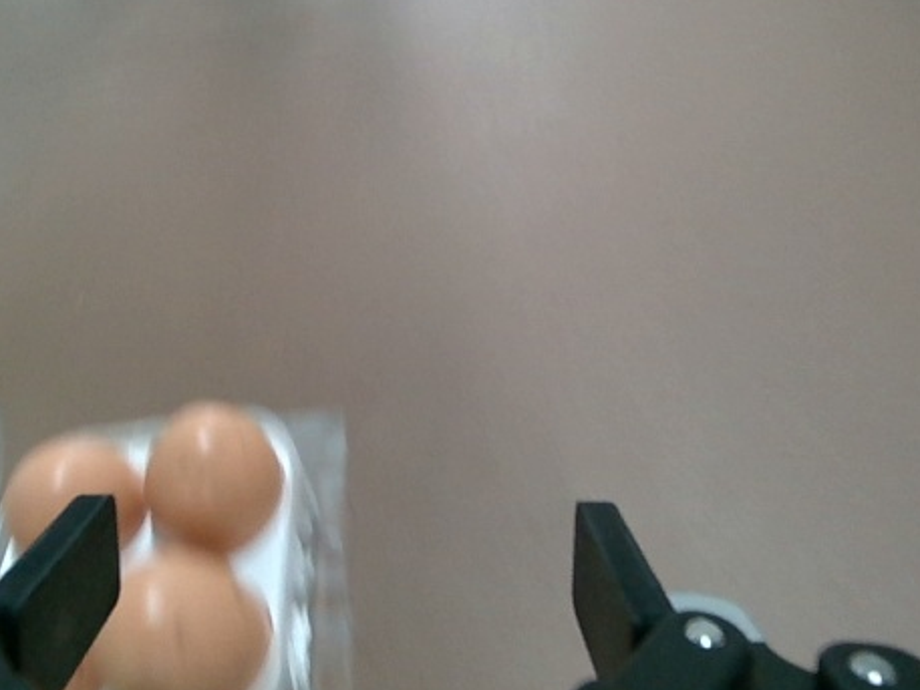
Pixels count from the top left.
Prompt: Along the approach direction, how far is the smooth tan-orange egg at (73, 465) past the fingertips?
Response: About 6.4 centimeters.

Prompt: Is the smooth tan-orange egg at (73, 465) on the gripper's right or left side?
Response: I'm going with left.

